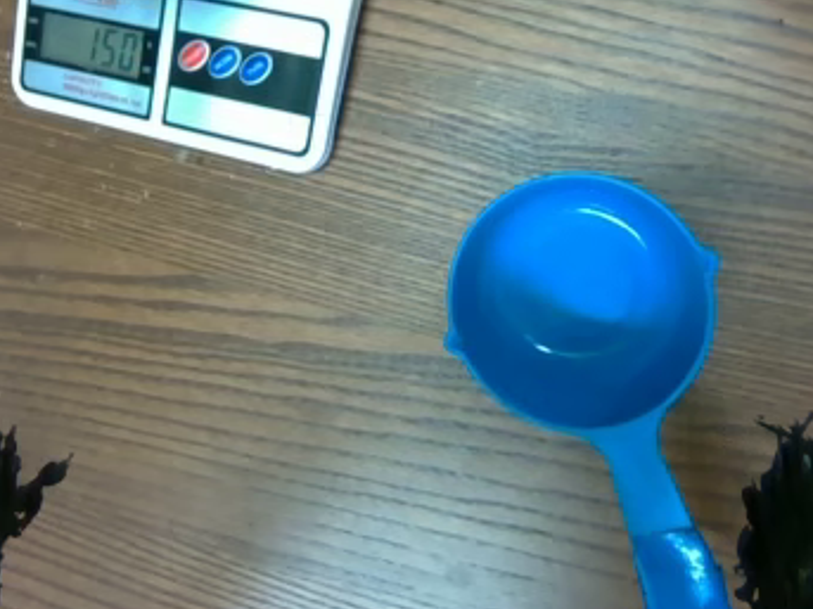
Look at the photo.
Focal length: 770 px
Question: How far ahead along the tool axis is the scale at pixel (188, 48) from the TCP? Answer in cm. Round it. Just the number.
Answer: 25

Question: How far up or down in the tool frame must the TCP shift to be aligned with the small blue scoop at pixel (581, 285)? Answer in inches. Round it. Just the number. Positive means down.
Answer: +3

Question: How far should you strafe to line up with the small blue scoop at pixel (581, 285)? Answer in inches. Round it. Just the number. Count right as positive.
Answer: +3

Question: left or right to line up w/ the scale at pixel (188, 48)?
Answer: left

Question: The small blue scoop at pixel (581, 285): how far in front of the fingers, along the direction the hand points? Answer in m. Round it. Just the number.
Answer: 0.17

